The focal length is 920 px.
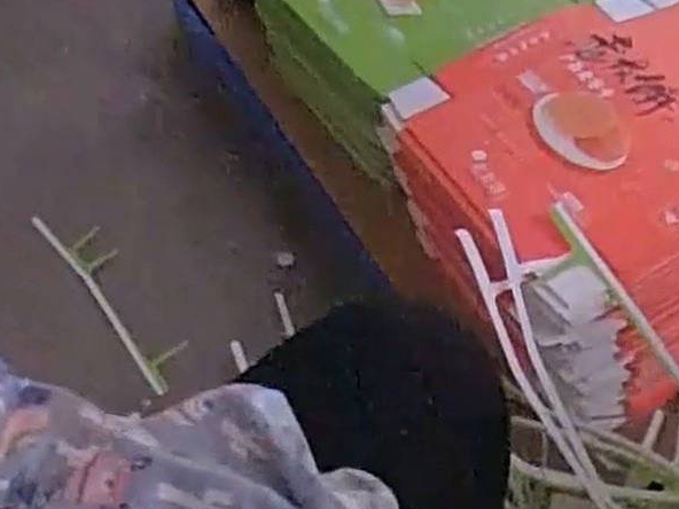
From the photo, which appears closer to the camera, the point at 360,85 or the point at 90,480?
the point at 90,480

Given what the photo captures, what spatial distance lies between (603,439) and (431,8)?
0.483 m

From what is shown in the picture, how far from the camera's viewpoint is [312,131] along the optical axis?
3.862 ft

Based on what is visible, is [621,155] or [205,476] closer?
[205,476]

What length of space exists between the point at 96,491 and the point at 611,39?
631 mm

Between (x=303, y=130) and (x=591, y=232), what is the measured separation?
1.865 feet

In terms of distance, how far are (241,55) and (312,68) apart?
0.249 meters

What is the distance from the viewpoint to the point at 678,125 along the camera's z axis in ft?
2.345

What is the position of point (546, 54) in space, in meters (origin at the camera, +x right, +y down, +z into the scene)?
(0.193, -0.187, 0.829)

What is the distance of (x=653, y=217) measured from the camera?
0.657m

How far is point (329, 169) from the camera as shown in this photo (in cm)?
119.7

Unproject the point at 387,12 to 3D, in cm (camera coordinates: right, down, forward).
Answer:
(5.2, -26.4, 98.7)

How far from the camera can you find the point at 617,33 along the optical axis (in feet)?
2.709

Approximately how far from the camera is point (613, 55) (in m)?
0.790

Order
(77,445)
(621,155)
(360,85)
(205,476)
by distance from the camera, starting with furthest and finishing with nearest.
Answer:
(360,85)
(621,155)
(77,445)
(205,476)

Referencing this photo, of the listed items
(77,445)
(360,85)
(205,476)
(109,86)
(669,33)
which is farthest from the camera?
(109,86)

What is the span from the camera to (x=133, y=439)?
0.364m

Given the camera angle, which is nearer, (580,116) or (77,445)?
(77,445)

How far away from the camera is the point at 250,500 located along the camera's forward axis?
13.07 inches

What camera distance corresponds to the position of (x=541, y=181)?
72.2 centimetres

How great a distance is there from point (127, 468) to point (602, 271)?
0.389 metres

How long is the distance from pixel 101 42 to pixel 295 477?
1.284 metres

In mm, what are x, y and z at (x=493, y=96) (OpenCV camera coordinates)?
(136, -139, 790)
